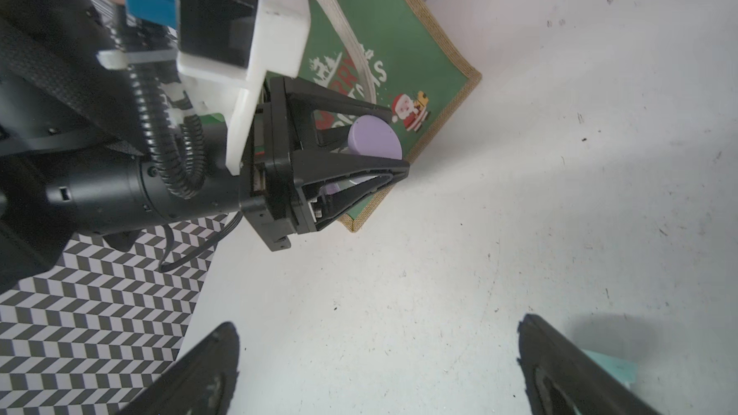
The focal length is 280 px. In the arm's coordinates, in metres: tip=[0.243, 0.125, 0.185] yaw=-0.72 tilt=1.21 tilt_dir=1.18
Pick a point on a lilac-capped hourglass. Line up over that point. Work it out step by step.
Lilac-capped hourglass: at (375, 137)
Where the gripper would land: (520, 368)
Gap right in the picture ≈ -0.019 m
Gap up in the picture ≈ 0.125 m
Picture right, in the arm's axes = (cos(yaw), sin(yaw)) = (cos(-0.72), sin(-0.72)) = (0.752, -0.659)
Picture up, in the arm's axes = (-sin(yaw), cos(yaw)) = (0.659, 0.752)
Move = gap right * picture right + gap up * picture up = -0.019 * (0.752, -0.659) + 0.125 * (0.659, 0.752) = (0.068, 0.107) m
New position = tip + move = (0.243, 0.125) + (0.068, 0.107) = (0.311, 0.232) m
Distance to move = sqrt(0.068^2 + 0.107^2) = 0.127 m
Lined up to begin with (within 0.02 m)? 0.127 >= 0.02, so no
